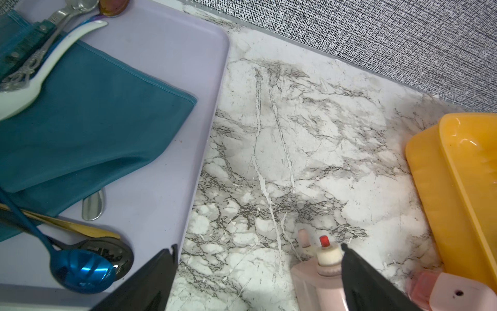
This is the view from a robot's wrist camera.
**Does the end effector need a leftward or rightward shift to align with the pink sharpener at column 314, row 279?
[a] left [b] right**
b

**According to the camera on the gripper, do we move up or down to point at the pink sharpener at column 314, row 279?
[a] down [b] up**
a

**Would a 0.06 m advance of the TCP along its approach vector fall short of the pink sharpener at column 314, row 279?
[a] Yes [b] No**
b

